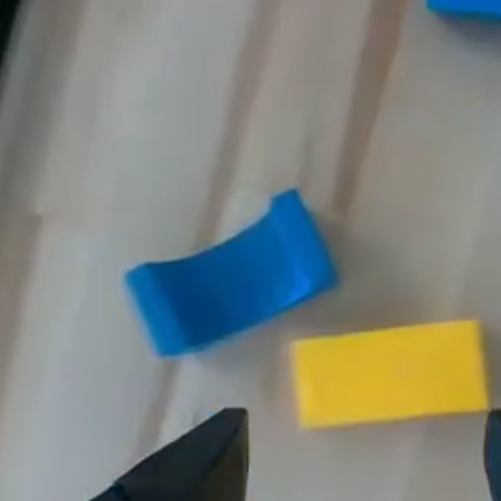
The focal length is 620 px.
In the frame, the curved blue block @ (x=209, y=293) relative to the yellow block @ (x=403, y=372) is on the left.
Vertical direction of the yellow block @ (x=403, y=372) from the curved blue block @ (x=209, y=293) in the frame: down
